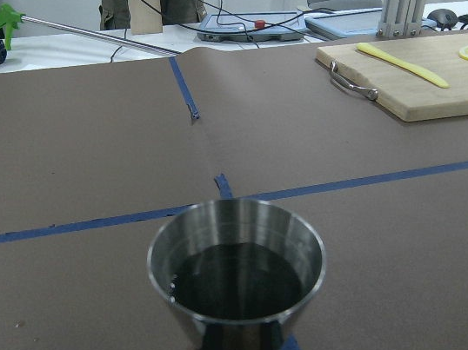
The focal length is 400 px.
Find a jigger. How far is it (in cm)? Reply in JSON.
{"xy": [236, 269], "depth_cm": 17.0}
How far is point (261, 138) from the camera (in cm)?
41.1
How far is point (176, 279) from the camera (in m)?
0.161
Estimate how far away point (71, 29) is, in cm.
100.6
